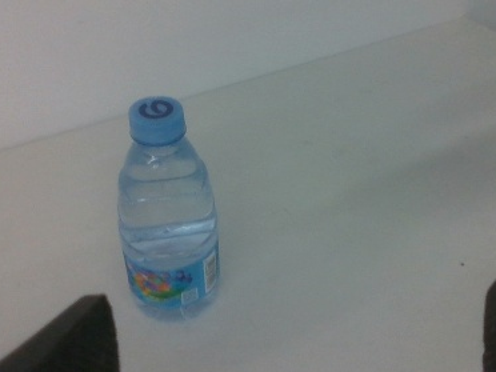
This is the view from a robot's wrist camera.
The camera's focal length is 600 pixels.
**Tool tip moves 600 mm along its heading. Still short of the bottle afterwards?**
Nope.

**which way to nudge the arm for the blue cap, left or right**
left

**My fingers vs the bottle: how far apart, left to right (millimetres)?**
left: 77

